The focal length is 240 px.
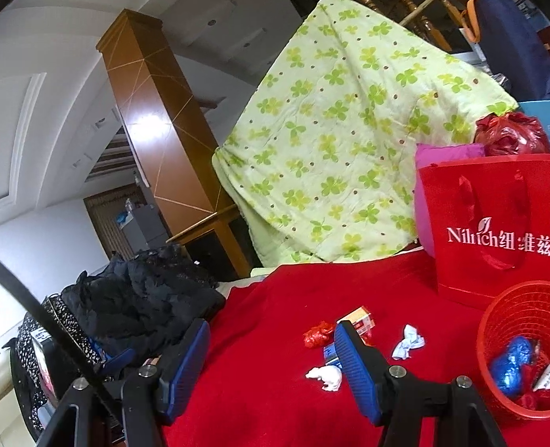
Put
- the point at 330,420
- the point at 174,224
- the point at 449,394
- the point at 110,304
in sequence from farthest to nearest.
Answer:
the point at 174,224 > the point at 110,304 > the point at 330,420 > the point at 449,394

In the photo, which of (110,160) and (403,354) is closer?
(403,354)

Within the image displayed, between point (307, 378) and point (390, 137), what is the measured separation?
3.011 feet

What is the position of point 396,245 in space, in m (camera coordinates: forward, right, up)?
(0.994, 0.546, -0.083)

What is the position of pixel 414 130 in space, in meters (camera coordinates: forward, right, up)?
(0.759, 0.515, 0.367)

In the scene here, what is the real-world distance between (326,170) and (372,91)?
48.6 centimetres

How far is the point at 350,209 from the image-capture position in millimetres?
1182

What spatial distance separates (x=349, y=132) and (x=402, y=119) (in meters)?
0.378

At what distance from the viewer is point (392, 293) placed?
663 millimetres

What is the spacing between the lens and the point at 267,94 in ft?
4.156

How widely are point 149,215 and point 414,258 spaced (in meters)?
4.836

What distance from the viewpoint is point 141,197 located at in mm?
5044

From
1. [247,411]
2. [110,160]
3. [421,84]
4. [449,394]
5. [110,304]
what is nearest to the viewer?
[449,394]

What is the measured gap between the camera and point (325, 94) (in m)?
1.139

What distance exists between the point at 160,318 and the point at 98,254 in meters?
4.024

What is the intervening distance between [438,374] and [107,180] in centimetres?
545.2

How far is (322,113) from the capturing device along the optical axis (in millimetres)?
1170

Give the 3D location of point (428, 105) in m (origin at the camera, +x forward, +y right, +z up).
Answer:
(0.633, 0.511, 0.418)

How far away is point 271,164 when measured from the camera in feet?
4.364

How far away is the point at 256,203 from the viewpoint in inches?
51.82

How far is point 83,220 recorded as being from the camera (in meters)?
3.620

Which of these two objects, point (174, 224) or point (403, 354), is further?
point (174, 224)

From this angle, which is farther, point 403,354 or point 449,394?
point 403,354
